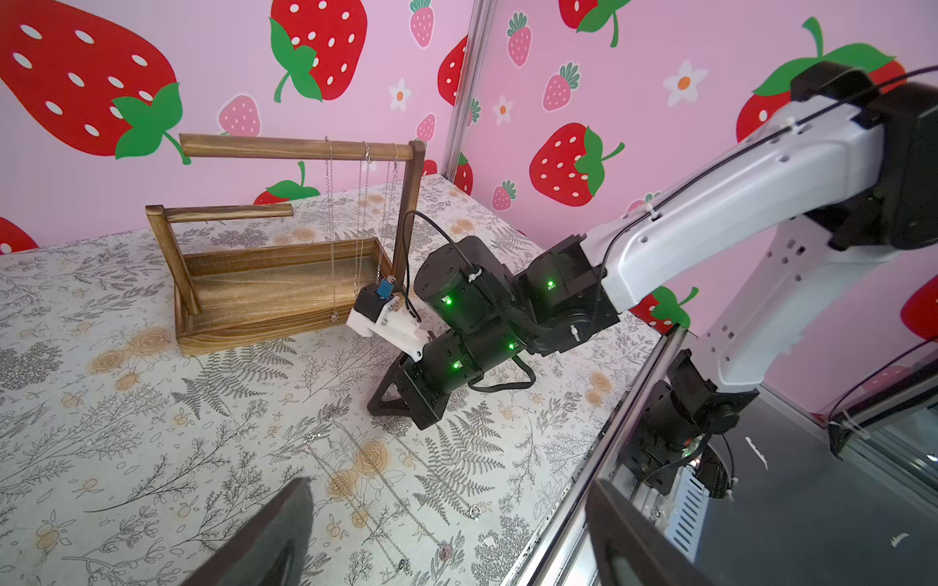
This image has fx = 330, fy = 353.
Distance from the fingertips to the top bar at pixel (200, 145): 13.6 inches.
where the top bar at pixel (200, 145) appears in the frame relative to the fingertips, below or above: Above.
